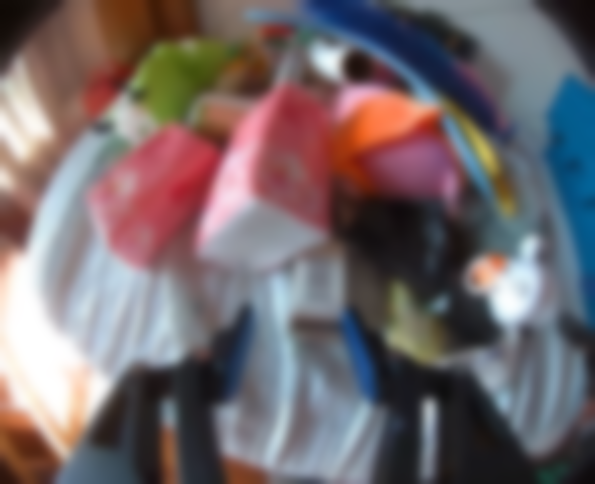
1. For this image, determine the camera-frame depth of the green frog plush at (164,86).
Roughly 17.0 cm.
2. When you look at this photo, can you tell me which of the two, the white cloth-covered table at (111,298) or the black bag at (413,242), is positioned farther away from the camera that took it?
the white cloth-covered table
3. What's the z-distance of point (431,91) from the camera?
It's roughly 10.9 cm from the lens.
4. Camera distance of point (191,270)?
Approximately 15.8 cm.
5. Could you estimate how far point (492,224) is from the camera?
Estimated at 12.3 cm.
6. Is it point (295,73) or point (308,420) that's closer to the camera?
The closer one is point (308,420).
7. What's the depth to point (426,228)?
11.7 cm from the camera.
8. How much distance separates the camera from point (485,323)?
Estimated at 10.9 cm.
